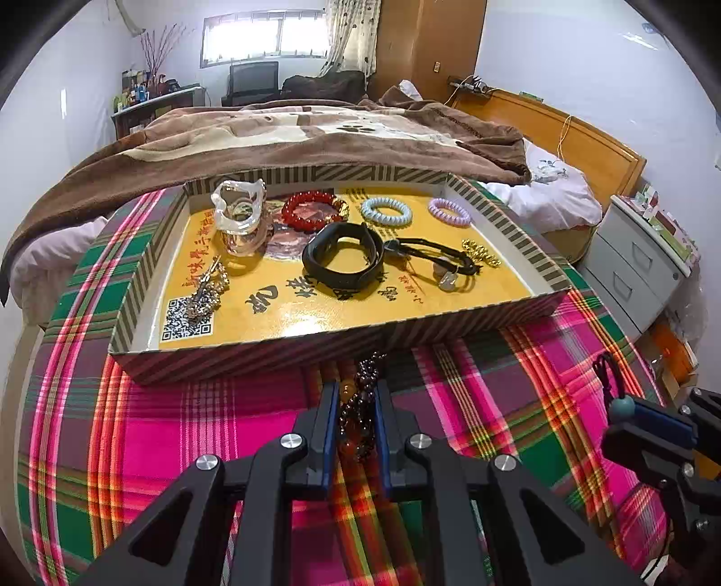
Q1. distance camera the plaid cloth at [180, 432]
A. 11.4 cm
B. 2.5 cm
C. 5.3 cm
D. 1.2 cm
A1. A. 11.4 cm

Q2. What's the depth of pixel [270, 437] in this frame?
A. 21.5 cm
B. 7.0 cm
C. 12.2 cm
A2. C. 12.2 cm

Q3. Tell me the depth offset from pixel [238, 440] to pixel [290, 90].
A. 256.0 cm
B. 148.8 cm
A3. B. 148.8 cm

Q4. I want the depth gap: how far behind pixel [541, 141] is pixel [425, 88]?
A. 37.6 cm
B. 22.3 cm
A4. A. 37.6 cm

